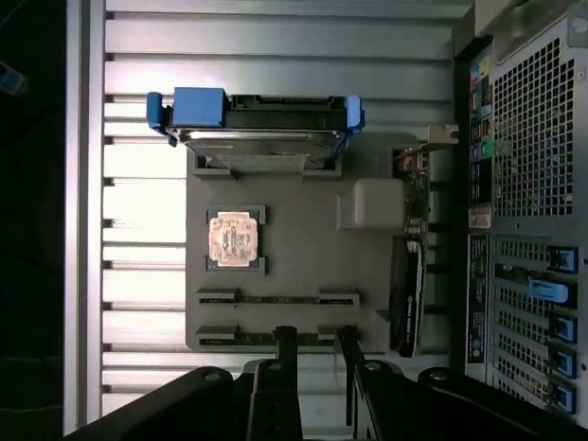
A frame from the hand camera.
How much distance lies between the surface at (264, 72) and the square silver processor at (233, 240), point to point in meters? Roughly is fine. Write "NOT_FOUND" for anything that's not in the picture.
=> 0.16
Please report the distance between the lens and the surface at (46, 191). Answer in meters. Roughly is fine.
=> 1.17
Tell me the distance from the viewpoint to the surface at (169, 378). Answer in meters. Roughly is fine.
=> 0.36
